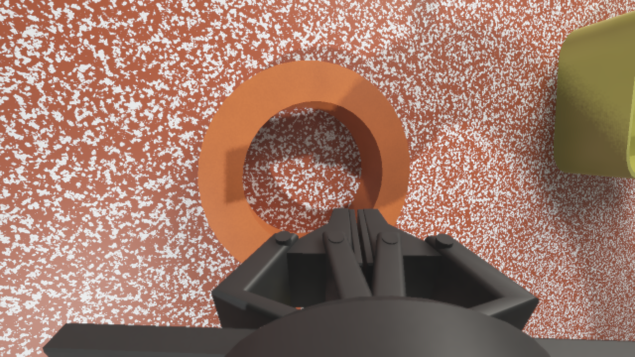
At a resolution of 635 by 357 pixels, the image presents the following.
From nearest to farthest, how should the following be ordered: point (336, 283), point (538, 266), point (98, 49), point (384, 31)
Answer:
1. point (336, 283)
2. point (98, 49)
3. point (384, 31)
4. point (538, 266)

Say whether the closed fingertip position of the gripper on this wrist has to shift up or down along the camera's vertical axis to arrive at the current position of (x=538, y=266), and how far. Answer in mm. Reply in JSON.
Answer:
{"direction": "down", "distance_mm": 63}

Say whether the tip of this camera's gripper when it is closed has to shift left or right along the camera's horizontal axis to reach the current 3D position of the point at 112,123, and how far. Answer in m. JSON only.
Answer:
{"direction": "left", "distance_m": 0.109}

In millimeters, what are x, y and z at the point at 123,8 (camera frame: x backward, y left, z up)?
(-114, 87, 77)

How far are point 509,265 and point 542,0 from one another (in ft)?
0.723

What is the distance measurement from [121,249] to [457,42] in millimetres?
241

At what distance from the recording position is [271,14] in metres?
0.135

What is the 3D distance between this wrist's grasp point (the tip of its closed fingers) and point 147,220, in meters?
0.105

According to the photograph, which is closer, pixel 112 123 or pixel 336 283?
pixel 336 283

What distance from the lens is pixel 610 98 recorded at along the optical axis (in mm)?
190

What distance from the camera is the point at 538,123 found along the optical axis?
0.712 ft

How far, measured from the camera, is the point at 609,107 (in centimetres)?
19.1

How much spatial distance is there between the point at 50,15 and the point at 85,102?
36mm

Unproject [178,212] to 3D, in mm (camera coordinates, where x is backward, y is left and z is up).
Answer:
(-133, 73, -18)

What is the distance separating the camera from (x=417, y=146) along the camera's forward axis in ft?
0.585

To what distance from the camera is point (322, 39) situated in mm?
146

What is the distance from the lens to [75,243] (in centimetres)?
12.0

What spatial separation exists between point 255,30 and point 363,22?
65 millimetres

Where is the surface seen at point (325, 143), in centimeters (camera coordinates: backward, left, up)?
(-15.5, -0.5, 2.2)

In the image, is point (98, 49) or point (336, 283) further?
point (98, 49)

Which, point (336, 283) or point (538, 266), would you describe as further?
point (538, 266)

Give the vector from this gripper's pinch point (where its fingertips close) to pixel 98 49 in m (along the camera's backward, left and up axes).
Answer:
(-0.018, 0.111, 0.079)

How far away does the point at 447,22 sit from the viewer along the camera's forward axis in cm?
17.3

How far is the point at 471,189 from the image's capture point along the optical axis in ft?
0.661

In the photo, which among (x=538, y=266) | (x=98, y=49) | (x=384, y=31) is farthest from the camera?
(x=538, y=266)

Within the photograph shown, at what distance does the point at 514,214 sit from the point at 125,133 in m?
0.288

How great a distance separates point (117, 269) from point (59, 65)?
9.6 cm
